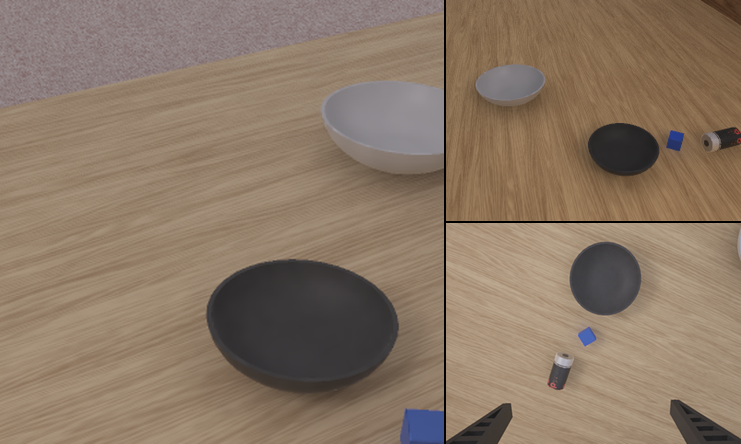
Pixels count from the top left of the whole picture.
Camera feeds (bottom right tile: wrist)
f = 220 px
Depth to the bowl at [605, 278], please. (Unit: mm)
approximately 372 millimeters
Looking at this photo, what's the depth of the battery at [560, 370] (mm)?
approximately 378 millimeters
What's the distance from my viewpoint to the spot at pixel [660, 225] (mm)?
approximately 358 millimeters
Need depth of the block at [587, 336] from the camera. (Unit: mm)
approximately 375 millimeters
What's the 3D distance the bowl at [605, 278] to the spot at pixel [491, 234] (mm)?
approximately 202 millimeters
